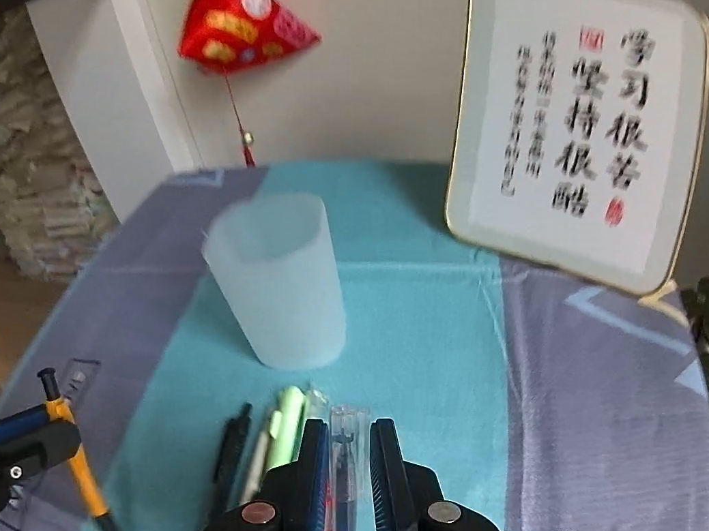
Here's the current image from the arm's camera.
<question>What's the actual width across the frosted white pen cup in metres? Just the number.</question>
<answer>0.068</answer>
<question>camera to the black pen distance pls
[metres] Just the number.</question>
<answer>0.244</answer>
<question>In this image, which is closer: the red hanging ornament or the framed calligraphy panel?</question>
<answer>framed calligraphy panel</answer>
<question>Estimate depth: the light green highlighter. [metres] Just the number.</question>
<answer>0.243</answer>
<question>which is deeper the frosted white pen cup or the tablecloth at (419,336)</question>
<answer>tablecloth</answer>
